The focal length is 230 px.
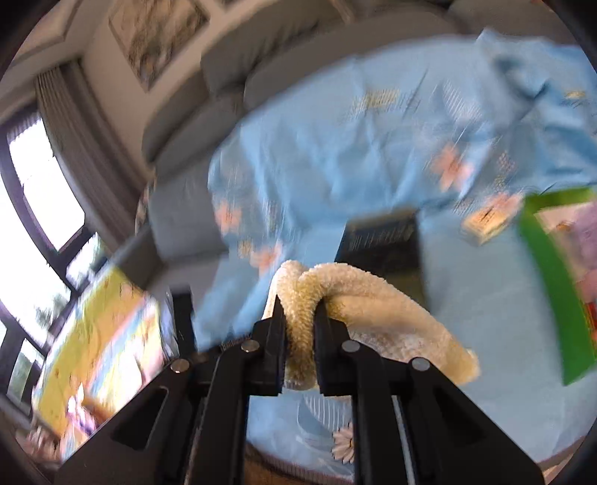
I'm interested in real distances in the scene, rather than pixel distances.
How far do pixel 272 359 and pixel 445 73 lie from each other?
49.9 centimetres

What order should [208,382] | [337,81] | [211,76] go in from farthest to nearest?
1. [211,76]
2. [337,81]
3. [208,382]

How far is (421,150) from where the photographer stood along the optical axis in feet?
1.185

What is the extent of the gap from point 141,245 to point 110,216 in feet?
1.510

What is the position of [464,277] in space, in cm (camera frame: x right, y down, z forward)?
(23.3, 4.7, 26.1)

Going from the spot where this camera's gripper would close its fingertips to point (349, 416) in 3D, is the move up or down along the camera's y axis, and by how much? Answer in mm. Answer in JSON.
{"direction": "down", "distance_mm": 160}

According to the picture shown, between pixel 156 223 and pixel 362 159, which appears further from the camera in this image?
pixel 156 223

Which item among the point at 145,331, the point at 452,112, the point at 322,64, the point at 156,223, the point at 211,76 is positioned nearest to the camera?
the point at 452,112

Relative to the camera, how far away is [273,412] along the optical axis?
24.6 cm

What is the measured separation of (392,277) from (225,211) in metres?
0.519

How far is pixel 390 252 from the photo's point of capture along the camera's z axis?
0.845 ft

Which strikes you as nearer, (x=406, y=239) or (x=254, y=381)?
(x=254, y=381)

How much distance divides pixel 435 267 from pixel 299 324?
0.292 metres

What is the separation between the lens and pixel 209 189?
626 millimetres

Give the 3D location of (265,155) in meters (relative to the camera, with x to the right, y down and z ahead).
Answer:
(-0.084, -0.217, 0.530)

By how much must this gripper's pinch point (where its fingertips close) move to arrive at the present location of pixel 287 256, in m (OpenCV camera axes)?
(-0.030, -0.006, 0.423)

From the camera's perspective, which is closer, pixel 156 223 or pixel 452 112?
pixel 452 112

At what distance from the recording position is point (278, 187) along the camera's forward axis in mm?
553

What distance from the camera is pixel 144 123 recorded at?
1.031 metres

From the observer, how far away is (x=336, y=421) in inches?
8.01

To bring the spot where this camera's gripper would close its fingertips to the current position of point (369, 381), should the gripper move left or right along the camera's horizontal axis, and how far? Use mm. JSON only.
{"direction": "right", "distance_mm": 20}

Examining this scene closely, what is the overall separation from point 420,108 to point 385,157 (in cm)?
12.8

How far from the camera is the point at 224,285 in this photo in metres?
0.561

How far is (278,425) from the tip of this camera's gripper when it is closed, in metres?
0.224

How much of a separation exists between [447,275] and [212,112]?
0.843 meters

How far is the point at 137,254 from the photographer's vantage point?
916mm

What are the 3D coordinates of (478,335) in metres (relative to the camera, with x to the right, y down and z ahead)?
(0.210, 0.107, 0.191)
